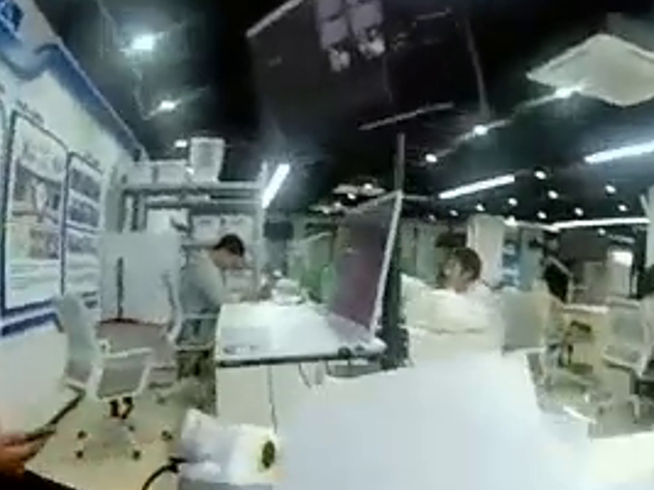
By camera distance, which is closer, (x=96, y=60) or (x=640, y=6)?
(x=640, y=6)

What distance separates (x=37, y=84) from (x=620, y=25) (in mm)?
3353

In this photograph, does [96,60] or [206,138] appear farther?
[206,138]

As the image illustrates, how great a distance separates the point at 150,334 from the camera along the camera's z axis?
4.018 metres

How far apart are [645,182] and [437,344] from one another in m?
4.316

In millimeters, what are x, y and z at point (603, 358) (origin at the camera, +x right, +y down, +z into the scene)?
(2256, 844, 3703)

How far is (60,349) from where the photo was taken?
3.143m

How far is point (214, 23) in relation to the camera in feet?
11.360

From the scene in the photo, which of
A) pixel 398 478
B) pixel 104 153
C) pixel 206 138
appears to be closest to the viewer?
pixel 398 478

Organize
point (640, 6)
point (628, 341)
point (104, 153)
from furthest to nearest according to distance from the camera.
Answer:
1. point (104, 153)
2. point (628, 341)
3. point (640, 6)

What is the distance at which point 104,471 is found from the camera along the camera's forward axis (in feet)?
7.514

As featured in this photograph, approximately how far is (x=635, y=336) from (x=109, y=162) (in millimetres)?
4594

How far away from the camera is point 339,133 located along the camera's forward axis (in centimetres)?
96.6

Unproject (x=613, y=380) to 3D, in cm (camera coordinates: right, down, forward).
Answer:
(225.9, 98.3, 351.2)

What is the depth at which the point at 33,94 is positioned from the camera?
2558mm

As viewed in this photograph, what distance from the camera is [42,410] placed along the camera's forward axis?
2739 mm

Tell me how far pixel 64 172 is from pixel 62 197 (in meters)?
0.173

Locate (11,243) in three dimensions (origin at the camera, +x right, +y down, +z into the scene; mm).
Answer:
(-1686, -108, 2405)

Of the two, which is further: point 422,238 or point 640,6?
point 422,238

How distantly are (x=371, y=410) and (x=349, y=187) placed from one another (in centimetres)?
492.1

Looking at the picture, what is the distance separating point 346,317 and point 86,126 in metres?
3.493

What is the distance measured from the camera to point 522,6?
2.802 meters

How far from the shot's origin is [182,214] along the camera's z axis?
5.192 metres
